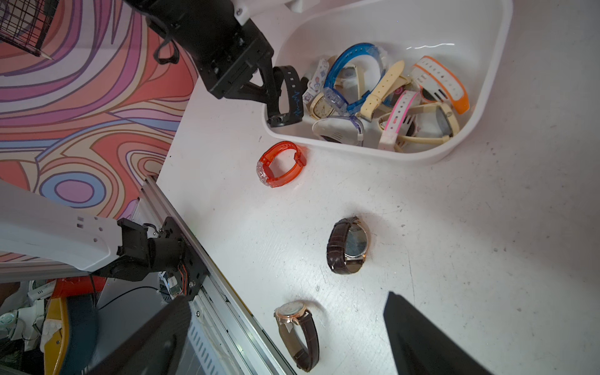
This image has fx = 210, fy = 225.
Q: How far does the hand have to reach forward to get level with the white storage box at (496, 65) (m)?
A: 0.13 m more.
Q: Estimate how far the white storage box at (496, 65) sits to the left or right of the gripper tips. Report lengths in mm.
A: Should be 159 mm right.
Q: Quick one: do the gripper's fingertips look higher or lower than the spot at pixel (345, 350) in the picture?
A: The gripper's fingertips are higher in the picture.
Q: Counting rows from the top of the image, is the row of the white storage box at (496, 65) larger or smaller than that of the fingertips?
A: The row number is smaller for the white storage box at (496, 65).
